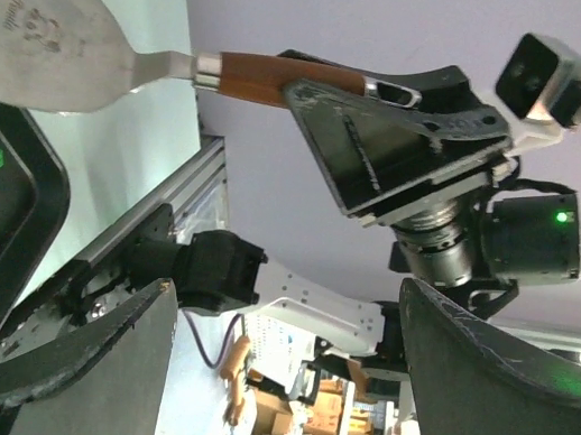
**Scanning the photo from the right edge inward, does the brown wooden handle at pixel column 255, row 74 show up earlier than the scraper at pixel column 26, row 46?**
yes

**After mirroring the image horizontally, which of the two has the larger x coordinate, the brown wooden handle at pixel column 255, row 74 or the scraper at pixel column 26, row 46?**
the scraper

